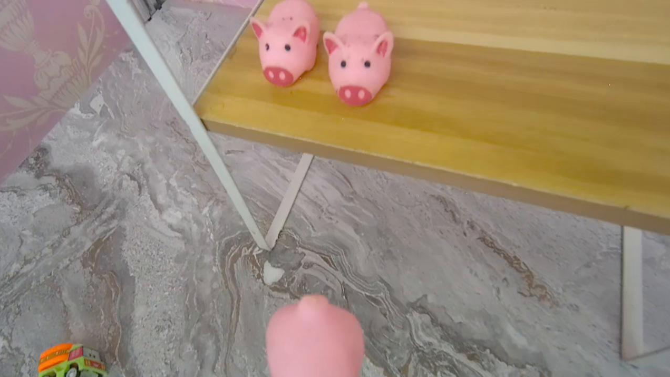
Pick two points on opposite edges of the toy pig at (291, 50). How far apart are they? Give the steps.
Actual size ≈ 4.1 cm
Edges: (279, 2), (298, 78)
Apparent size = √((298 − 279)² + (78 − 2)²) = 78 px
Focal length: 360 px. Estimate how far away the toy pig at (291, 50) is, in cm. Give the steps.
Distance = focal length × actual size ÷ apparent size = 360 × 4.1 ÷ 78 = 18.9 cm
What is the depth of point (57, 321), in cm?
33.9
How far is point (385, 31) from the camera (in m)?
0.174
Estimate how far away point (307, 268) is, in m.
0.321
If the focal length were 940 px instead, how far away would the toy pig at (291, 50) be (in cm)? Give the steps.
Distance = focal length × actual size ÷ apparent size = 940 × 4.1 ÷ 78 = 49.4 cm
